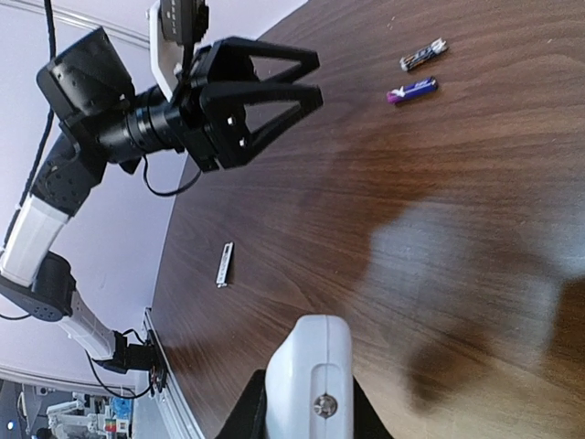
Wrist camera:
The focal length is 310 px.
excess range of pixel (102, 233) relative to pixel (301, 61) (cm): 48
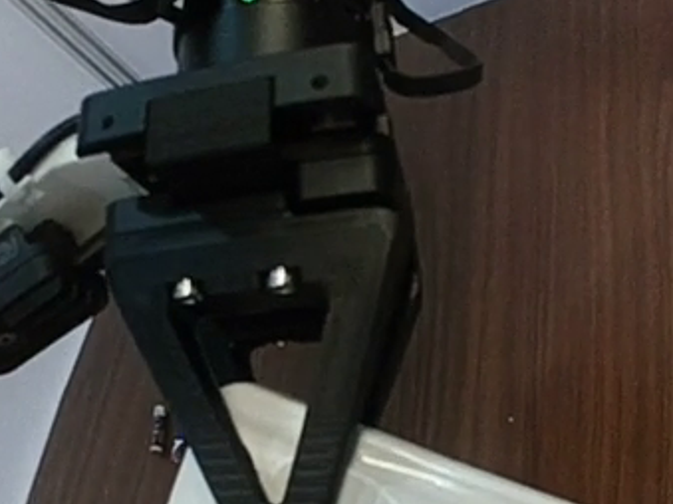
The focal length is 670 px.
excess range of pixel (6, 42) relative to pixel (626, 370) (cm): 45
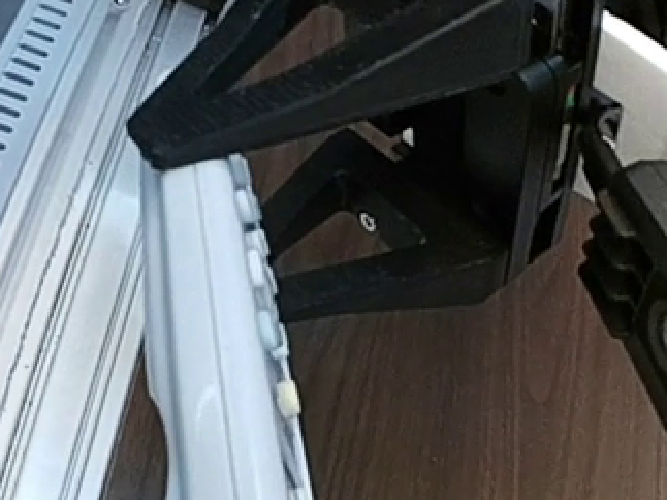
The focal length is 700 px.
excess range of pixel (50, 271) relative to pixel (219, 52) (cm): 20
